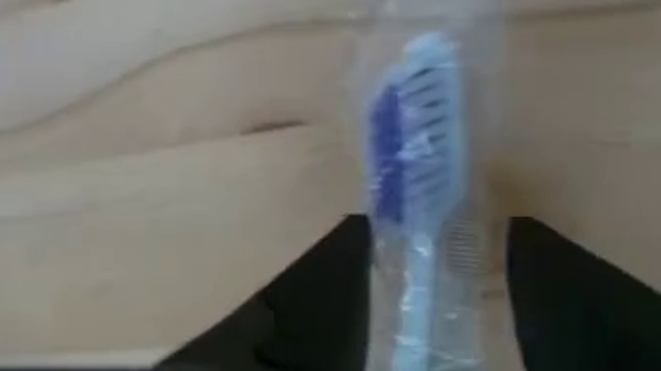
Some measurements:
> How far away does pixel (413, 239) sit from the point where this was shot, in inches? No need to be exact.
4 in
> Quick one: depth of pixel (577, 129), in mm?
103 mm
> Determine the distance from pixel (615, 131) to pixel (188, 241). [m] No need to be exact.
0.09 m
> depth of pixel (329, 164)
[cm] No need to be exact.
12 cm
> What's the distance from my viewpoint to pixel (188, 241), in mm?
137 mm
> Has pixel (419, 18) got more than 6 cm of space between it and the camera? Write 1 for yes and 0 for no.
1
